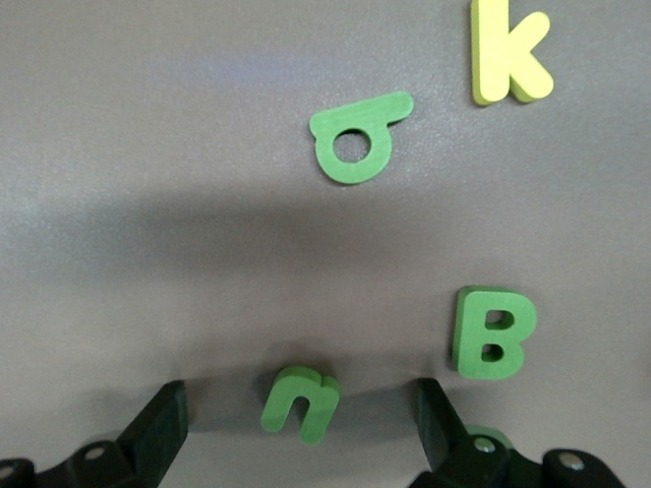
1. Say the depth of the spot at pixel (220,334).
Approximately 13.9 centimeters
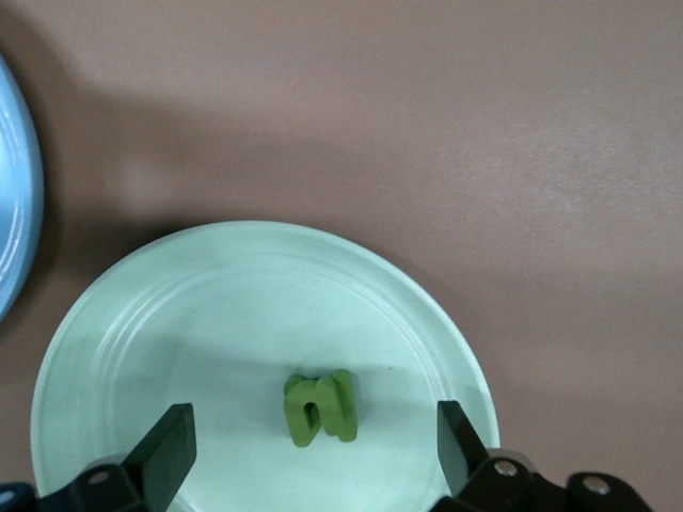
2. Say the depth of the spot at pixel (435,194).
Approximately 18.2 centimeters
